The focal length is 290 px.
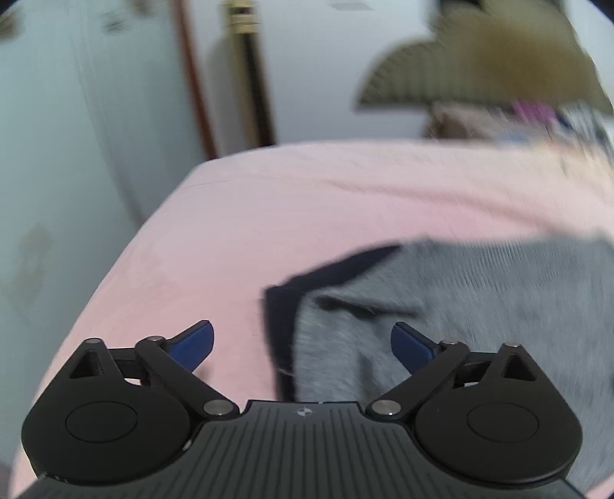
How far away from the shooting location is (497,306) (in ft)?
0.66

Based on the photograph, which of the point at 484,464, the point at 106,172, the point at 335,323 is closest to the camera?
the point at 484,464

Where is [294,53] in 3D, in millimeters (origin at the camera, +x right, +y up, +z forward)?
(-36, 911, 1055)

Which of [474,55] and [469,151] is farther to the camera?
[474,55]

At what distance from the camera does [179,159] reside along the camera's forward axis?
3.489ft

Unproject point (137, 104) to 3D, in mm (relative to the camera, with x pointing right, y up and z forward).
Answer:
(-539, 497, 723)

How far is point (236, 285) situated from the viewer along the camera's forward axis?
0.28m

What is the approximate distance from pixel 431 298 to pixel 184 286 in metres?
0.24

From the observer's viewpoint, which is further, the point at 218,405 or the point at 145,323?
the point at 145,323

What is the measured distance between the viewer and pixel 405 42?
975 mm

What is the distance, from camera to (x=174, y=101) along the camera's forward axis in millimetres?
1011

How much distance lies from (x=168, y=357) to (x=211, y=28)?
1455mm

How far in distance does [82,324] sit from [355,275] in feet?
1.02

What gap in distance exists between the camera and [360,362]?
177mm

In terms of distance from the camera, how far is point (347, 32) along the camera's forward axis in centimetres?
97.9

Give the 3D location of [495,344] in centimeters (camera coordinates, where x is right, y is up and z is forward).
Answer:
(14.7, -6.7, 17.5)

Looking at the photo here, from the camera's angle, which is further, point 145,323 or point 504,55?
point 504,55

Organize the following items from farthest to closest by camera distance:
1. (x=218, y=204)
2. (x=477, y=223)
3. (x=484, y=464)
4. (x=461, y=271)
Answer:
(x=218, y=204) > (x=477, y=223) > (x=461, y=271) > (x=484, y=464)

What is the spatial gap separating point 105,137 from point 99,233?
257 millimetres

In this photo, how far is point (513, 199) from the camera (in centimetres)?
34.5

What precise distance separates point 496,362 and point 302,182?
41.3cm

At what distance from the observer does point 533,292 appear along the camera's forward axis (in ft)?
0.64

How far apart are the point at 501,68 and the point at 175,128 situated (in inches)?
62.90
